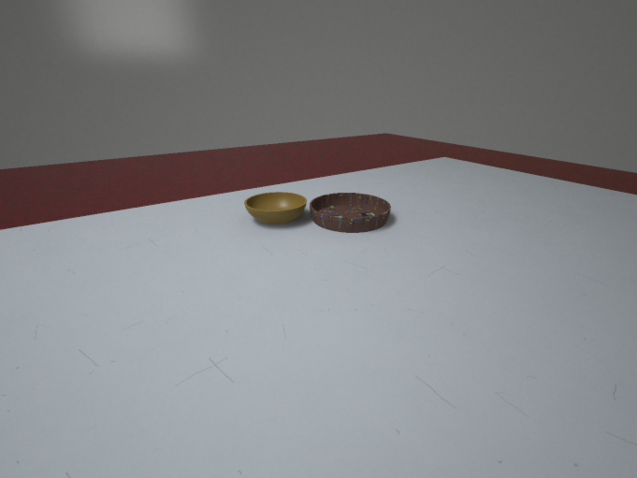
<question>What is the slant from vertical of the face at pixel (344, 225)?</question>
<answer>Roughly 11 deg.</answer>
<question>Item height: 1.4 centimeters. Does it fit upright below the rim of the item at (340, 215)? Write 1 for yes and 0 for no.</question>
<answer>1</answer>
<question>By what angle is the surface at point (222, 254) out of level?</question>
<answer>Roughly 0 deg.</answer>
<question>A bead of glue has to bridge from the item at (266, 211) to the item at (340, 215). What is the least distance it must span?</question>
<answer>Roughly 0.5 centimeters.</answer>
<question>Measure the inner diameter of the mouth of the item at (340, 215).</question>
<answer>Roughly 11.6 centimeters.</answer>
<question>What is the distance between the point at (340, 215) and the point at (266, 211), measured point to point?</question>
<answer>Roughly 12.0 centimeters.</answer>
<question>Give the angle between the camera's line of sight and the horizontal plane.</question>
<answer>Roughly 25 deg.</answer>
